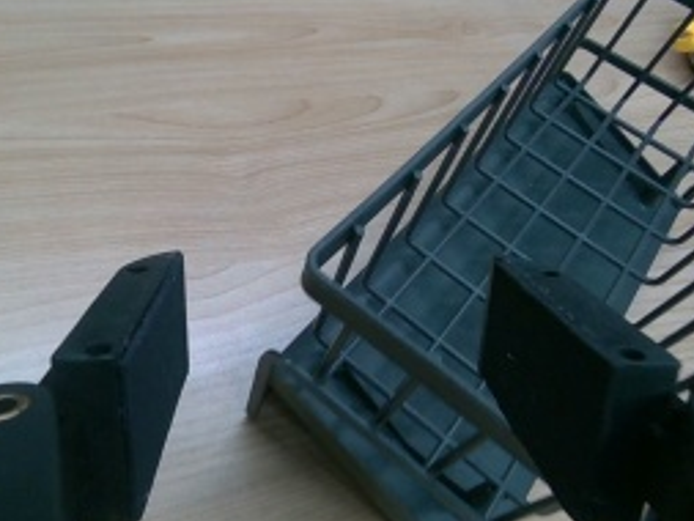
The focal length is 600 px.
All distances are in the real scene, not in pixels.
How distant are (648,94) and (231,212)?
0.291m

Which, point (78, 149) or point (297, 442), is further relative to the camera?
point (78, 149)

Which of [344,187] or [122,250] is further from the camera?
[344,187]

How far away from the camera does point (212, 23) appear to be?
0.338m

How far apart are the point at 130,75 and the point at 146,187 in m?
0.076

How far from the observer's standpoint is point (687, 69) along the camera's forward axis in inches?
16.88

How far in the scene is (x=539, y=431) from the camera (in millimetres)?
90

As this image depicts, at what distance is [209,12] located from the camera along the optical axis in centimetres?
34.2

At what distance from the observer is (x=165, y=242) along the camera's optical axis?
0.817 ft

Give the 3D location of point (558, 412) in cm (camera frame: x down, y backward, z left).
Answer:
(2.1, -8.6, -2.9)

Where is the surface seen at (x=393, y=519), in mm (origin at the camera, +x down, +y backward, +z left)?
(89, -206, -15)

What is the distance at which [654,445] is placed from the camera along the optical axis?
0.077m

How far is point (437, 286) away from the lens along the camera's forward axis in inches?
10.03

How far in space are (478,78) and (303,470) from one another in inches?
10.24

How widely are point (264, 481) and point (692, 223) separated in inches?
10.23

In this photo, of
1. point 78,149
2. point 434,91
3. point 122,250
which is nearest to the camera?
point 122,250

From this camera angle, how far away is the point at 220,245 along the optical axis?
0.255m

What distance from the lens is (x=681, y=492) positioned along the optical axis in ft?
0.235

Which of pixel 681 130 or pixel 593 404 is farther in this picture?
pixel 681 130

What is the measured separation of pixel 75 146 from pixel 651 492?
26.1 cm

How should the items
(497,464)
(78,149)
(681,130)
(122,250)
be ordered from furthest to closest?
(681,130) > (78,149) > (122,250) > (497,464)

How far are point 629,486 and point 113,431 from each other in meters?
0.063

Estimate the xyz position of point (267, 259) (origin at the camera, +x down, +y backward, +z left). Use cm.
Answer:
(-0.1, -25.8, 3.5)
